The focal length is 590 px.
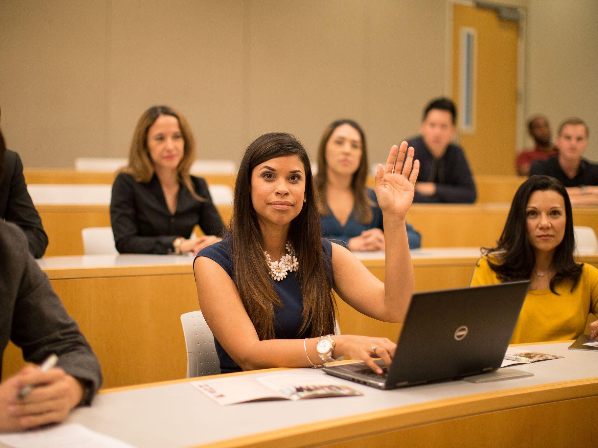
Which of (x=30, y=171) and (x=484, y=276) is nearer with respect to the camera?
(x=484, y=276)

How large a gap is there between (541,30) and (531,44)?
10.0 inches

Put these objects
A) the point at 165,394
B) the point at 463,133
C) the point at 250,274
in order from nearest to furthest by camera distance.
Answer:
the point at 165,394
the point at 250,274
the point at 463,133

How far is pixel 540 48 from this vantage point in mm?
7717

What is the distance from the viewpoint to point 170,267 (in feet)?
7.82

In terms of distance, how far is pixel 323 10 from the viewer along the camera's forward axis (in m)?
6.63

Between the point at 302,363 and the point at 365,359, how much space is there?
0.59 ft

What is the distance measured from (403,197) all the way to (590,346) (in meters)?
0.74

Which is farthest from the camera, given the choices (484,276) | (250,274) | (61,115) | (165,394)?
(61,115)

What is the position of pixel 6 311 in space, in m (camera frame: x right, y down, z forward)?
(-0.56, 0.17, 1.11)

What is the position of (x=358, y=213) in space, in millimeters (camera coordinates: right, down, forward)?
(321, -58, 3200)

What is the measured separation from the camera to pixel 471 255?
2.93 m

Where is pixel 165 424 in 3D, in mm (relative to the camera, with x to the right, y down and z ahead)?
(-241, 362, 1062)

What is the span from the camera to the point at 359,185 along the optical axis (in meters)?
3.26

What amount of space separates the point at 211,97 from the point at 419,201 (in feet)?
9.81

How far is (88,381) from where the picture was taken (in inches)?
44.9

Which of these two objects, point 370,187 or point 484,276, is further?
point 370,187

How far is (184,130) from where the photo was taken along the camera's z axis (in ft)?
10.1

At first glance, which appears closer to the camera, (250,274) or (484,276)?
(250,274)

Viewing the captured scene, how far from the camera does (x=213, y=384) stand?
1.29 metres

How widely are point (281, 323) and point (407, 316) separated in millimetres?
574

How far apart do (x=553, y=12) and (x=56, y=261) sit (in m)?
7.46

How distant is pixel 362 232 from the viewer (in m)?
3.05
